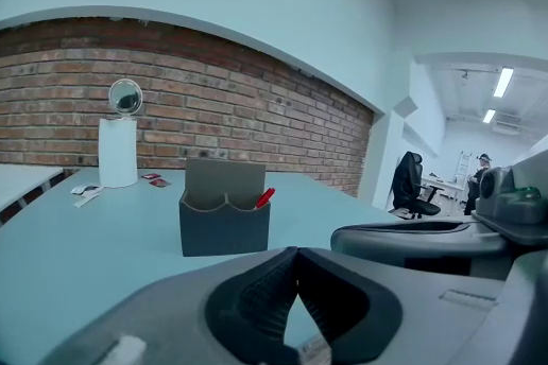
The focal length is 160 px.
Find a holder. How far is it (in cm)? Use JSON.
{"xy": [223, 213], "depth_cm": 24.7}
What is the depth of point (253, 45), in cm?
63.3
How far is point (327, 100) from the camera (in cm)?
108.1
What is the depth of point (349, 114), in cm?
126.1
